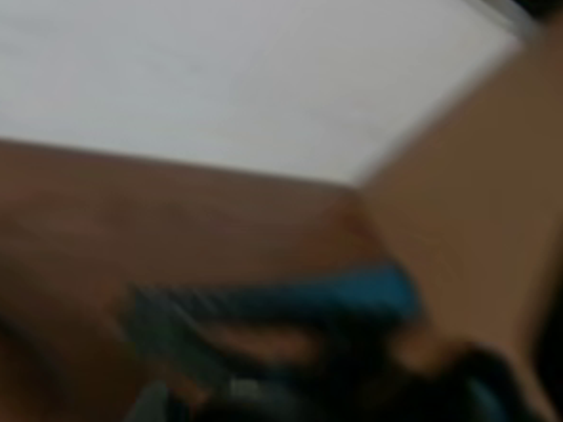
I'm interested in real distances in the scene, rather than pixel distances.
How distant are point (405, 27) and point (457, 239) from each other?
0.357 meters

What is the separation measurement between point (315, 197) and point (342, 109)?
0.173 meters

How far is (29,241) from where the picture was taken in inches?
21.56

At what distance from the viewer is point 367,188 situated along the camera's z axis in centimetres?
110.0

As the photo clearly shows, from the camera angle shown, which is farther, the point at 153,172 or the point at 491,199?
the point at 491,199

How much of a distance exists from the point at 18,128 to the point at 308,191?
0.511 m

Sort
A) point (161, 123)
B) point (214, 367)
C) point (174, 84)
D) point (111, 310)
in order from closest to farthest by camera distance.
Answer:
point (214, 367)
point (111, 310)
point (174, 84)
point (161, 123)

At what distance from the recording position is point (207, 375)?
0.542ft

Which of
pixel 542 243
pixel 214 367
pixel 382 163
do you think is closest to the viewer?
pixel 214 367

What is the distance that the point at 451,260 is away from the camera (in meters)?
1.007

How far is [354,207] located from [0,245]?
684 millimetres

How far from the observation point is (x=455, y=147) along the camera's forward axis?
100.6cm

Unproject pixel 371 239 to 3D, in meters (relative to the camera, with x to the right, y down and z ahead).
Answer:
(0.146, 0.047, 1.069)

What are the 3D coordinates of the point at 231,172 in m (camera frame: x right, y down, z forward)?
(-0.073, -0.055, 0.882)

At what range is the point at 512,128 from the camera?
954 mm

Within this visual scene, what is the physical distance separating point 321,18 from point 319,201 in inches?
14.67

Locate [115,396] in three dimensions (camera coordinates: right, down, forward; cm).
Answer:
(-14.2, 15.7, 51.6)

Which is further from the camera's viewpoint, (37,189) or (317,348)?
(37,189)

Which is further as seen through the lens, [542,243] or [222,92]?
[542,243]

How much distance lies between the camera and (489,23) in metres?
0.894

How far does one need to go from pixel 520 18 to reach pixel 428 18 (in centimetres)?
20.3

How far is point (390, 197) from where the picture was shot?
107.4cm

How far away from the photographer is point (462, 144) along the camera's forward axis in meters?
0.997
